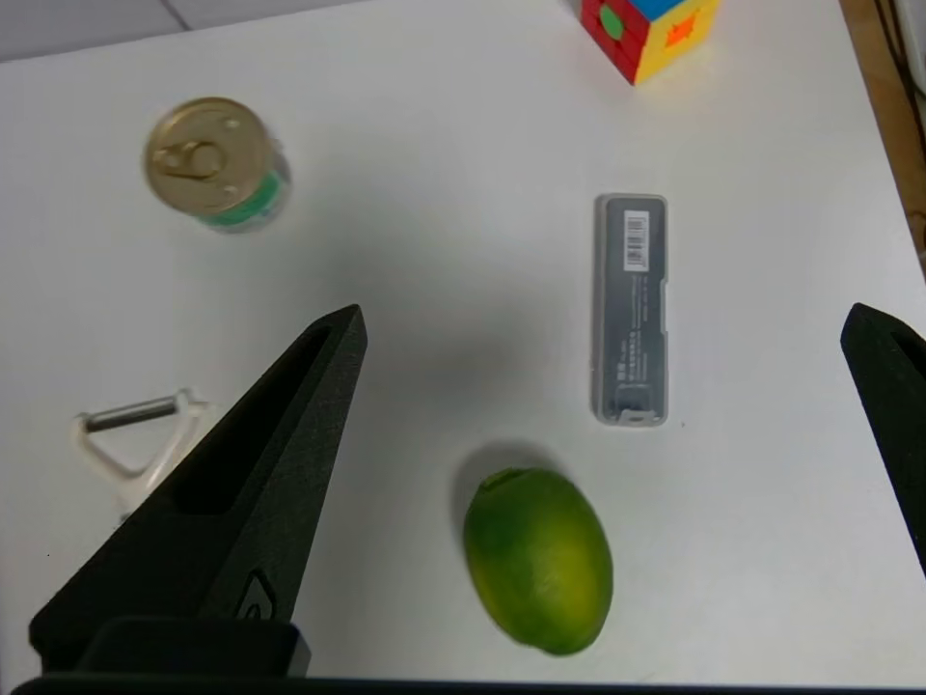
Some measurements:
Prompt: If this photo were flipped top-to-bottom, on which side of centre would the coloured cube at pixel x=643, y=30 be: right or left?
Response: right

Prompt: Which side of the coloured cube at pixel x=643, y=30 do I nudge, left or right, so it ends up farther from the middle of the image?
Response: left

Prompt: Trimming one side off the image so that the small tin at pixel x=215, y=165 is cut out, which side goes, the left or right?
Response: left

Prompt: If each half of the frame held a separate inventory, which half's inventory, left or right, would be missing the small tin at pixel x=215, y=165?
Response: right

